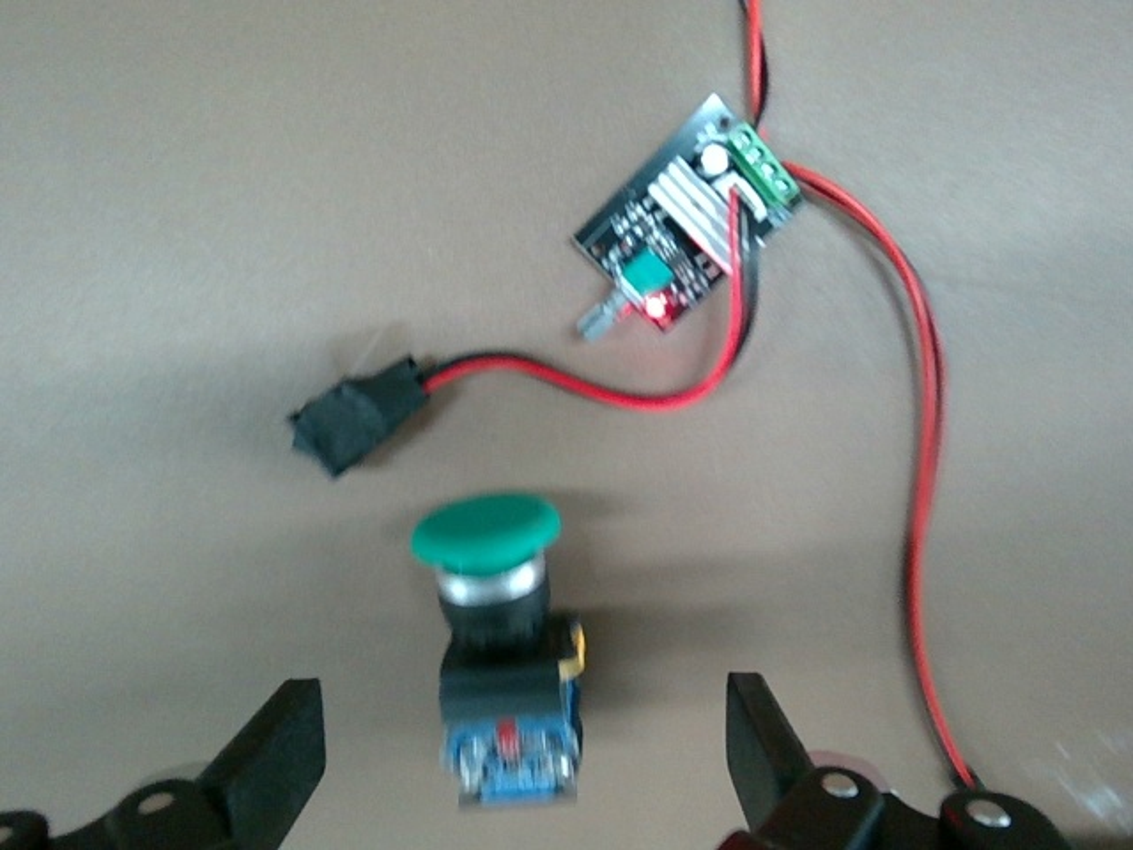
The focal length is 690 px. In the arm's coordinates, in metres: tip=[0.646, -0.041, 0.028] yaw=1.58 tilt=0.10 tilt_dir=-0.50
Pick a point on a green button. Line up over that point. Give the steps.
Green button: pixel (498, 602)
Spot straight below the gripper: (535, 661)
Error right in the picture ≈ -0.009 m
Error up in the picture ≈ 0.016 m
Picture right, in the arm's axes = (cos(yaw), sin(yaw)) = (cos(1.58), sin(1.58)) = (-0.009, 1.000)
Picture up, in the arm's axes = (-sin(yaw), cos(yaw)) = (-1.000, -0.009)
Move = error right × picture right + error up × picture up = -0.009 × (-0.009, 1.000) + 0.016 × (-1.000, -0.009) = (-0.016, -0.009) m
New position = tip + move = (0.646, -0.041) + (-0.016, -0.009) = (0.630, -0.050) m
Length of the move = √((-0.016)² + (-0.009)²) = 0.018 m
Already lined up (within 0.02 m)? 0.018 < 0.02, so yes
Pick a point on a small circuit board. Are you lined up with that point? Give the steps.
Small circuit board: pixel (689, 229)
Spot straight below the gripper: (535, 661)
Error right in the picture ≈ 0.041 m
Error up in the picture ≈ 0.109 m
Picture right, in the arm's axes = (cos(yaw), sin(yaw)) = (cos(1.58), sin(1.58)) = (-0.009, 1.000)
Picture up, in the arm's axes = (-sin(yaw), cos(yaw)) = (-1.000, -0.009)
Move = error right × picture right + error up × picture up = 0.041 × (-0.009, 1.000) + 0.109 × (-1.000, -0.009) = (-0.109, 0.040) m
New position = tip + move = (0.646, -0.041) + (-0.109, 0.040) = (0.537, -0.001) m
Length of the move = √((-0.109)² + 0.040²) = 0.116 m
Lined up (within 0.02 m)? 0.116 ≥ 0.02, so no
